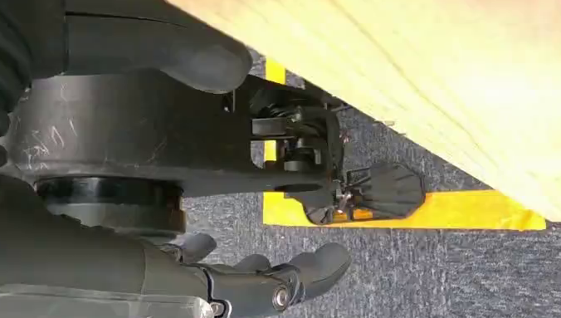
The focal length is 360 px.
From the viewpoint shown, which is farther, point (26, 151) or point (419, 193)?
point (419, 193)

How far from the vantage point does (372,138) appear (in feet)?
1.932

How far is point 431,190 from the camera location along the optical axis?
531 mm

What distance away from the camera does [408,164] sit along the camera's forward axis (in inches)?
21.74

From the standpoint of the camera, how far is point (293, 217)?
640mm

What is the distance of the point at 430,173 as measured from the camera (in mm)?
535

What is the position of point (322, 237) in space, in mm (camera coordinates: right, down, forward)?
(70, 133, 614)

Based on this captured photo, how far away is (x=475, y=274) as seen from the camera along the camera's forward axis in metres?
0.488

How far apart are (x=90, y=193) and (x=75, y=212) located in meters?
0.014

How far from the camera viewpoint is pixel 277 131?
26.2 cm

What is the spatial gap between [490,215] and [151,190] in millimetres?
447

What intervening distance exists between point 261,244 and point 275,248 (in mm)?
34

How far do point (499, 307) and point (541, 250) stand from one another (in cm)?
8.9

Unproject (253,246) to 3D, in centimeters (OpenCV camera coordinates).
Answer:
(-5.4, 17.2, 69.9)

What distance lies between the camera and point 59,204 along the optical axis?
0.678 feet

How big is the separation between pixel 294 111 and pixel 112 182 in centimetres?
13.8

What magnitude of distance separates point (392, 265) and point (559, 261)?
196 mm

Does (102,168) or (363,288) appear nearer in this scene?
(102,168)

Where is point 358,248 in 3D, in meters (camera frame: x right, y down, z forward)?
(0.124, 0.143, 0.576)

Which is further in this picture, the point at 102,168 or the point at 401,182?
the point at 401,182

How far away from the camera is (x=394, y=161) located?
0.564 m
